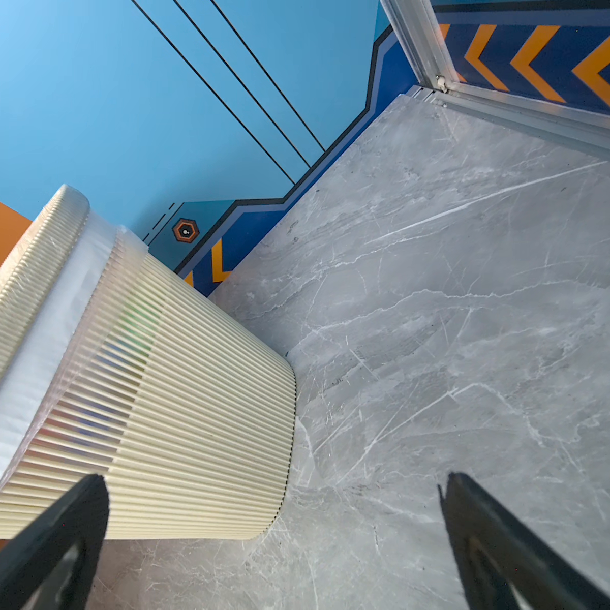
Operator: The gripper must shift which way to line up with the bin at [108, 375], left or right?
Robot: Left.
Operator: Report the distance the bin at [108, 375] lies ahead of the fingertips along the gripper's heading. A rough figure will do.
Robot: About 128 mm.
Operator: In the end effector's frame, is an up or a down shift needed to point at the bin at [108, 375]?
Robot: Down.
